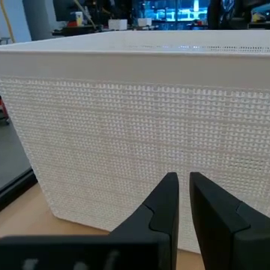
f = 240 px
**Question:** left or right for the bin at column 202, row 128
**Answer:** right

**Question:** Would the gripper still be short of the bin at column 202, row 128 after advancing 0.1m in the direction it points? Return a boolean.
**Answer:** false

